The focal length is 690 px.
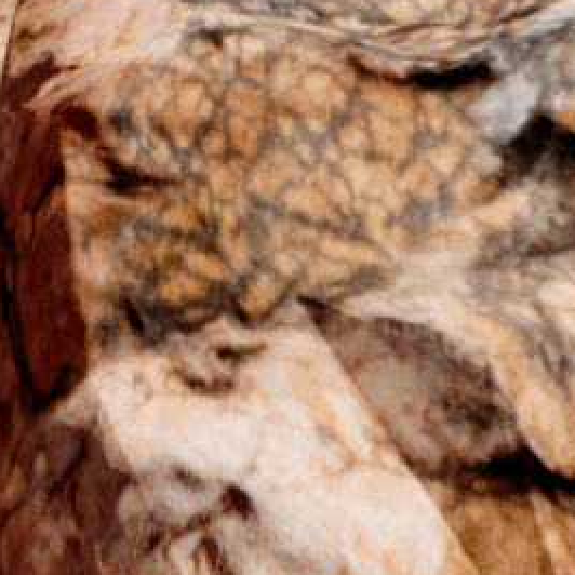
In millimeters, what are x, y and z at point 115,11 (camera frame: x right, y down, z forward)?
(-1409, -2221, 5524)

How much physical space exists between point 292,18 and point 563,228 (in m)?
2.45

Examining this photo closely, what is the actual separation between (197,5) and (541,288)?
2.86 m

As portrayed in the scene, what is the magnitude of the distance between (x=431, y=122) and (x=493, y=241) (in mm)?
815

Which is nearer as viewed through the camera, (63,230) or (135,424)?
(135,424)

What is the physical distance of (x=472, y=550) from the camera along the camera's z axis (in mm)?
3385

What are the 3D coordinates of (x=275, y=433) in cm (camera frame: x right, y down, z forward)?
(-8, 75, 354)

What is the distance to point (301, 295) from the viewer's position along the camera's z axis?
162 inches

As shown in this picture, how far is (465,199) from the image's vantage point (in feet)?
13.7

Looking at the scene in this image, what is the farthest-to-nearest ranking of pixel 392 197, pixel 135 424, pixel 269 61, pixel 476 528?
pixel 269 61, pixel 392 197, pixel 135 424, pixel 476 528

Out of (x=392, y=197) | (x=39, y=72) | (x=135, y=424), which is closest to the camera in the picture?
(x=135, y=424)

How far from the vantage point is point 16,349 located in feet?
17.3

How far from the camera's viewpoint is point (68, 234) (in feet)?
15.2

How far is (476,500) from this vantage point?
3.40 m

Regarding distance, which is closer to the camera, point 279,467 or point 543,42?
point 279,467

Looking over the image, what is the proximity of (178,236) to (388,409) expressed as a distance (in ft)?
5.48

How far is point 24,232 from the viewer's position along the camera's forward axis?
5192 mm

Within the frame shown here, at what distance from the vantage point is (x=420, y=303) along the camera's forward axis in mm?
3885

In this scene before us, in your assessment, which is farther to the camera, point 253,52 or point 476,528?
point 253,52

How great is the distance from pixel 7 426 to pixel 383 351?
3354 mm

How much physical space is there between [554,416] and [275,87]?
97.6 inches

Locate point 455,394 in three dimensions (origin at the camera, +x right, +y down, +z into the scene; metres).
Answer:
(0.77, 0.52, 3.53)

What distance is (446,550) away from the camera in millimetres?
3353
